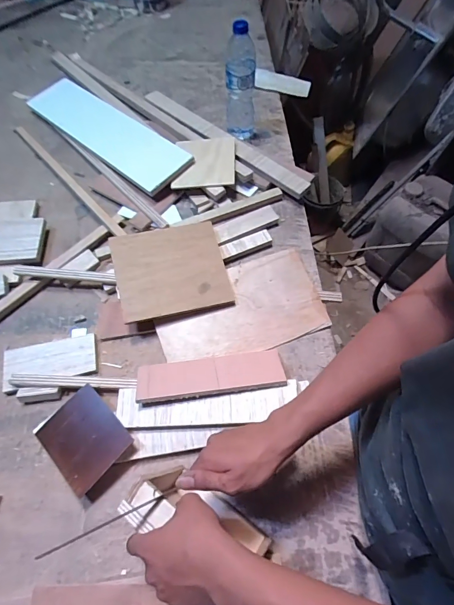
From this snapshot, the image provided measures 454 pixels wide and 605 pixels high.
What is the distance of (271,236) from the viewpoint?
75.3 centimetres

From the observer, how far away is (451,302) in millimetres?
342

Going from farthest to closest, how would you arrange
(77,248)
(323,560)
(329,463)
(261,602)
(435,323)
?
(77,248), (329,463), (323,560), (435,323), (261,602)

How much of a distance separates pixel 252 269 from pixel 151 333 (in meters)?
0.22

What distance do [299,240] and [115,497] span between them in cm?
57.5

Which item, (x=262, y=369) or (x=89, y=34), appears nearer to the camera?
(x=262, y=369)

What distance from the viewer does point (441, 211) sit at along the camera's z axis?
1295 millimetres

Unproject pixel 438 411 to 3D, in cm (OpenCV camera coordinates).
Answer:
(17.0, 8.7, 28.7)

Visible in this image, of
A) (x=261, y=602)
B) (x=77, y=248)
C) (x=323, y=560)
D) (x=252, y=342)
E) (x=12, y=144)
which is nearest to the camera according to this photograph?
(x=261, y=602)

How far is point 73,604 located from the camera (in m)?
0.45

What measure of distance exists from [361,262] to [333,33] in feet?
2.93

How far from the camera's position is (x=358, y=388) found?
38.7cm

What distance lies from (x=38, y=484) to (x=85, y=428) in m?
0.11

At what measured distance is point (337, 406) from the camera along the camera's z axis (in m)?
0.39

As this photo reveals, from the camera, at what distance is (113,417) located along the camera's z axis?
1.817ft

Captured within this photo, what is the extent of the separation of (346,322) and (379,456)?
3.778 ft

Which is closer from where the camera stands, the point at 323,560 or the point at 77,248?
the point at 323,560

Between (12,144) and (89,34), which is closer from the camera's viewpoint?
(12,144)

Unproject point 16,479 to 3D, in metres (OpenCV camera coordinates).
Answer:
(-0.325, 0.274, 0.551)

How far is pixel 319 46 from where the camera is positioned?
1.30 metres

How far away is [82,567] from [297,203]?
0.75 meters

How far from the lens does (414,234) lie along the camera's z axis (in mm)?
1233

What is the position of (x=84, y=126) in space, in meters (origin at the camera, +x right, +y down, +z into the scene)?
(-0.370, -0.457, 0.928)
